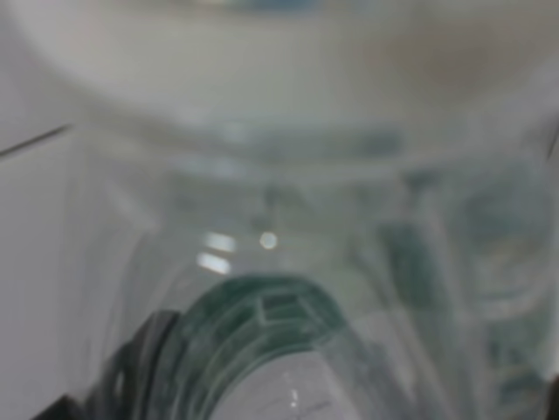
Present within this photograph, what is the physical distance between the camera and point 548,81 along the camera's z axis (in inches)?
10.13

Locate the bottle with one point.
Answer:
[263,333]
